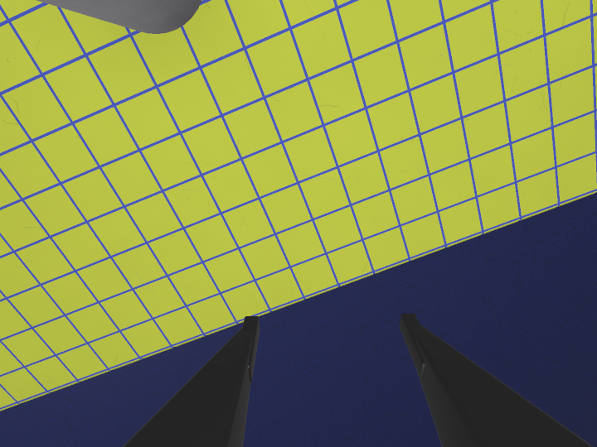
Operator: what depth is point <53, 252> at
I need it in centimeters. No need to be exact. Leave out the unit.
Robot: 19
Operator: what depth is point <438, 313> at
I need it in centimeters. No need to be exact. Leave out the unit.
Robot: 127
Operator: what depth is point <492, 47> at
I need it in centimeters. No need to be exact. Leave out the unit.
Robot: 17
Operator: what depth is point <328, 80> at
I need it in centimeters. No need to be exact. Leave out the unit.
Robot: 17
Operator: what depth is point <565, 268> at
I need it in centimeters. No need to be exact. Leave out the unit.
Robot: 123
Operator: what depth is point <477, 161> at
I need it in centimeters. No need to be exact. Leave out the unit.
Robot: 19
